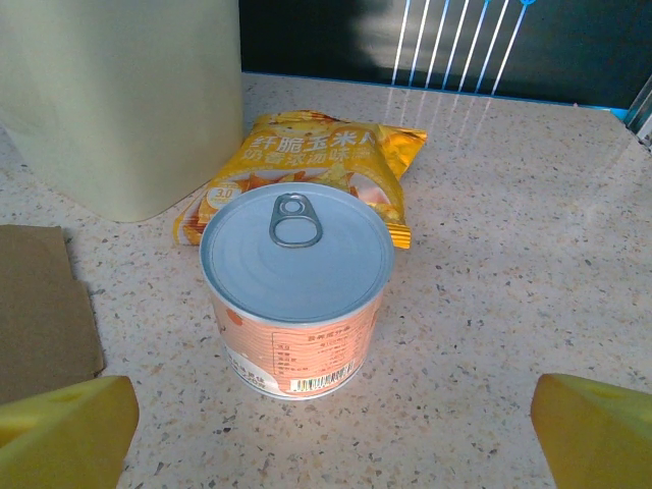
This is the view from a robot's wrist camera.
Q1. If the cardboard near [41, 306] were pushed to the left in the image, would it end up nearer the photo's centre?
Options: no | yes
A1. no

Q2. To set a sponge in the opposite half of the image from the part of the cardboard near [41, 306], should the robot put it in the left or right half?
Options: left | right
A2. right

